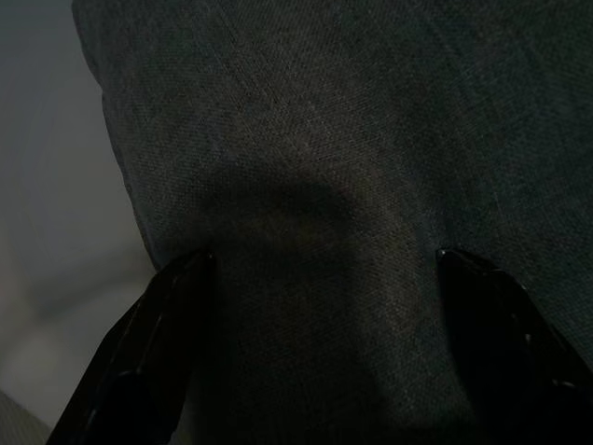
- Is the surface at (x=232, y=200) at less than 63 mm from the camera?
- no
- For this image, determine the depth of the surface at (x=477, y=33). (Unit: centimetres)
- The depth is 9.6 cm.
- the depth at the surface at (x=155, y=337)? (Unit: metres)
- Roughly 0.072 m from the viewpoint.
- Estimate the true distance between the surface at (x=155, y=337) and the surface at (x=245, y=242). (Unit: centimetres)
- They're about 3.8 cm apart.
